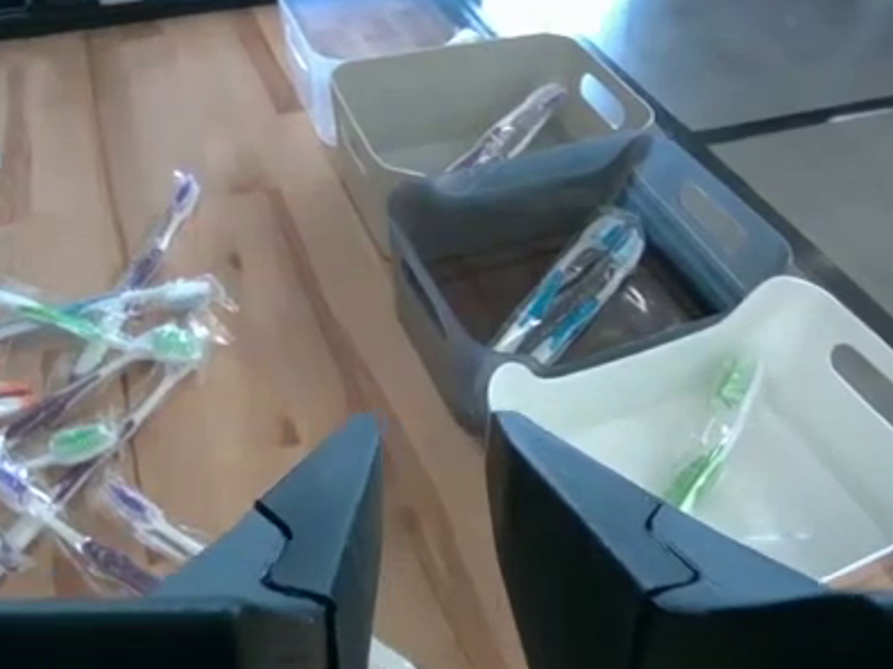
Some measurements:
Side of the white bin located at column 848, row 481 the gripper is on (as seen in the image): left
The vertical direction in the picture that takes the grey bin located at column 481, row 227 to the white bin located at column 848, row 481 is down.
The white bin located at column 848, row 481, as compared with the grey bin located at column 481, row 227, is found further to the right in the image.
